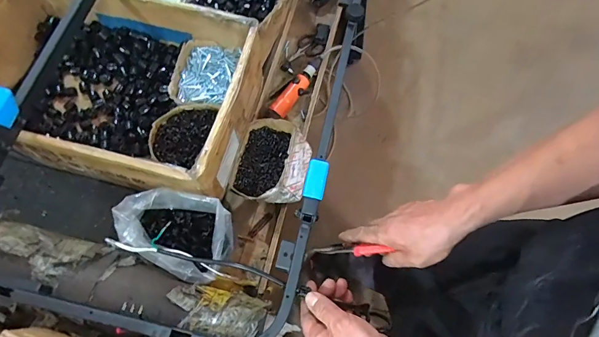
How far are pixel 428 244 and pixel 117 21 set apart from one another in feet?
2.632

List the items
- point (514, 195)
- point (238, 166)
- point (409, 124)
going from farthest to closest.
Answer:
point (409, 124)
point (238, 166)
point (514, 195)

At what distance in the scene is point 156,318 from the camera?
0.491 metres

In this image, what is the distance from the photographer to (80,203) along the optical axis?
2.470ft

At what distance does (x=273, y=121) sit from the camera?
78.4cm

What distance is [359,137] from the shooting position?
4.898 feet

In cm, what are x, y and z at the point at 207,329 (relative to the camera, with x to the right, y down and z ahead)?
(-12.3, 21.6, 49.0)

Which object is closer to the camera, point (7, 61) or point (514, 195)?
point (514, 195)

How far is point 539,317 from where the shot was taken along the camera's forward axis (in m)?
0.319

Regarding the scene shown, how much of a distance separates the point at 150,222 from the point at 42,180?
0.305 m

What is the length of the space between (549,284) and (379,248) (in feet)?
0.686

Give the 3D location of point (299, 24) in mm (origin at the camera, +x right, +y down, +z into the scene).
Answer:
(-1, -409, 1042)

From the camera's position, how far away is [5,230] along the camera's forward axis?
53.4 cm

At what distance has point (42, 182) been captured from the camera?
76.2cm

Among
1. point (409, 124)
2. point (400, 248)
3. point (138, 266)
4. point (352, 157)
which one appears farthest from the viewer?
point (409, 124)

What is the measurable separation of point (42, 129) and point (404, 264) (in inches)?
30.16

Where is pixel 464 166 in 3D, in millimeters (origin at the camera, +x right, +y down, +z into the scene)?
(750, -10, 1661)

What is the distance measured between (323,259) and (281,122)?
0.729m

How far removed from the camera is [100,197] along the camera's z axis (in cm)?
76.1

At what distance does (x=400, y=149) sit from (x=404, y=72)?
48.9cm

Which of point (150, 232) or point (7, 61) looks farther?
point (7, 61)

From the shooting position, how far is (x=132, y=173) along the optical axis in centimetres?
60.9

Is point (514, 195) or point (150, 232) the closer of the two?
point (514, 195)
